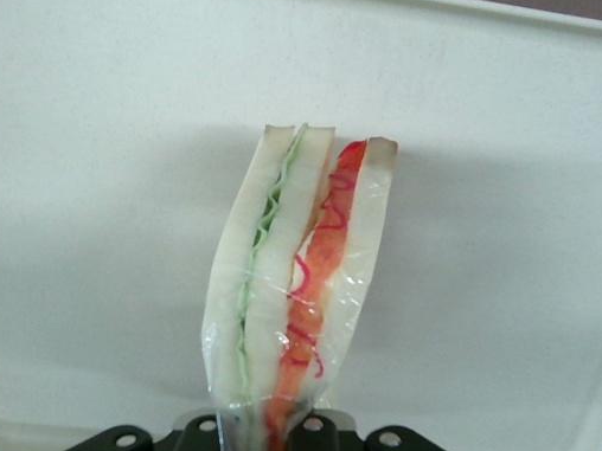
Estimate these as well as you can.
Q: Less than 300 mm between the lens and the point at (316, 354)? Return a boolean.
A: true
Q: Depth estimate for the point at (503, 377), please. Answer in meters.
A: 0.260 m
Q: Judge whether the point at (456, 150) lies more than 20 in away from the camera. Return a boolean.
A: false
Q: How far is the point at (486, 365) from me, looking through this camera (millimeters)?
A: 257 mm
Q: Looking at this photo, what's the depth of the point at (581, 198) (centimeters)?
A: 22.6 cm
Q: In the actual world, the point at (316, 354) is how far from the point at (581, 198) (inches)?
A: 7.0 in
